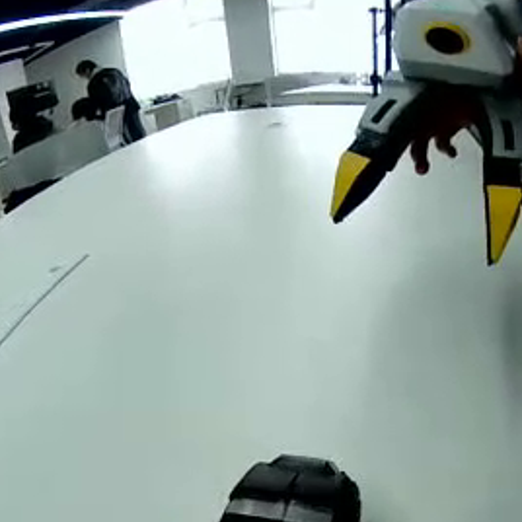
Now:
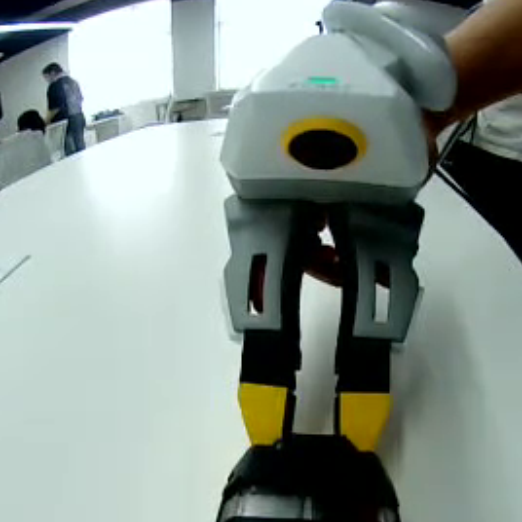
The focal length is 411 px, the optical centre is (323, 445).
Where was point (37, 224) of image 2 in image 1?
[101, 215]
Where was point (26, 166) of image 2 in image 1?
[86, 153]
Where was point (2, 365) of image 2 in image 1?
[71, 353]
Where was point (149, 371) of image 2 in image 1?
[202, 364]
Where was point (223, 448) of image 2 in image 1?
[259, 443]
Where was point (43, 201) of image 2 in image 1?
[106, 190]
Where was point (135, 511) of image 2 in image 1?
[184, 486]
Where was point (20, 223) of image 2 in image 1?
[83, 212]
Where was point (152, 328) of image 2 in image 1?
[208, 324]
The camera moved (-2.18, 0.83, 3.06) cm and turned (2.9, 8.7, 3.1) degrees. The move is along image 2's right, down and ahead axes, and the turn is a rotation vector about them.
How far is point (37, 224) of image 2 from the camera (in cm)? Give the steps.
Match in image 1: (101, 215)
Lens distortion: too large to triangulate
Depth ≈ 43.6 cm
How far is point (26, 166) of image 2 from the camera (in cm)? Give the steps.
Match in image 1: (86, 153)
Lens distortion: too large to triangulate
Depth ≈ 103.3 cm
